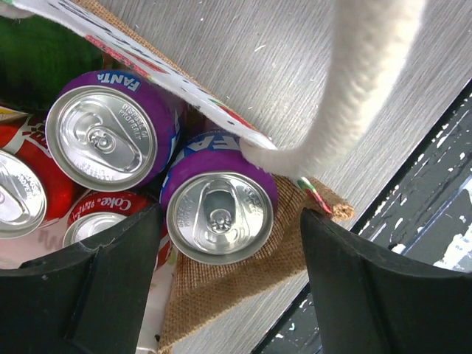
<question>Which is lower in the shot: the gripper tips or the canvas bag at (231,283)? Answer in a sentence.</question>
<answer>The canvas bag at (231,283) is lower in the shot.</answer>
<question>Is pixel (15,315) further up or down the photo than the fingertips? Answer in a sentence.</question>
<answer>Pixel (15,315) is further down in the photo.</answer>
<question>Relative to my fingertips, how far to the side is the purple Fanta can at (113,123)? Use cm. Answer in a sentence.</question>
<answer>The lateral shift required before the jaws line up with the purple Fanta can at (113,123) is 5.8 cm to the left.</answer>
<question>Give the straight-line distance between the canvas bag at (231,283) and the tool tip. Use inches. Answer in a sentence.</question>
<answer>The distance from the fingertips to the canvas bag at (231,283) is 1.7 in.</answer>
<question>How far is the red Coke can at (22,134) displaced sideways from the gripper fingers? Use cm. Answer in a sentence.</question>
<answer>The TCP must translate sideways to align with the red Coke can at (22,134), by 11.2 cm to the left.</answer>
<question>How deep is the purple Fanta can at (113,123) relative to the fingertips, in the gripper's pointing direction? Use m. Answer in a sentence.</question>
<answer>The fingertips would come level with the purple Fanta can at (113,123) after a forward move of 0.028 m.</answer>
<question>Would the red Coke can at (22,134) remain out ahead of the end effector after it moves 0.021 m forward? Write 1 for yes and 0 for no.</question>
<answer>1</answer>
